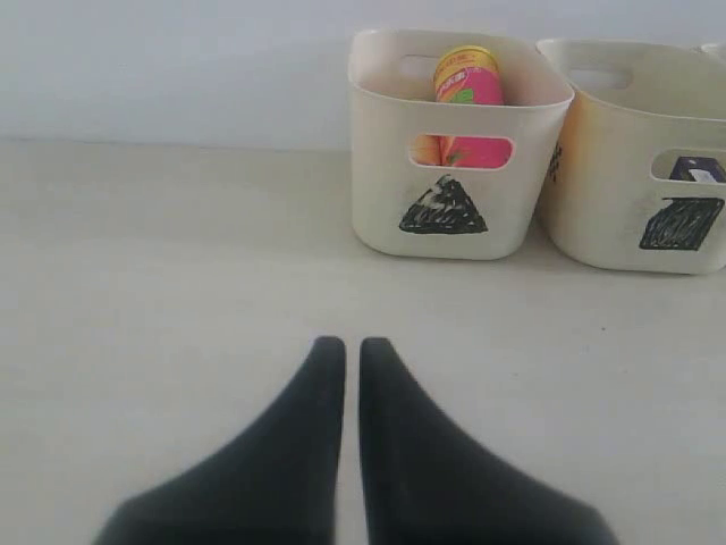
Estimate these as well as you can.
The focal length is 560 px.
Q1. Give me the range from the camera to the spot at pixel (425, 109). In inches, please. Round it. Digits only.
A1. 16

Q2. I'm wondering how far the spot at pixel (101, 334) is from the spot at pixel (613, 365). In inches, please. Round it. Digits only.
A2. 14

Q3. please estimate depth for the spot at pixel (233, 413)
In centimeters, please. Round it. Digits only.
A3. 34

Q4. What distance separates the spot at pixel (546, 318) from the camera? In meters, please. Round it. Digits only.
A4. 0.43

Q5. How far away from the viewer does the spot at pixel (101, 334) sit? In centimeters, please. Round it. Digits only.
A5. 39

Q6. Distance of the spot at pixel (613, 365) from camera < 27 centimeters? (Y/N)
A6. N

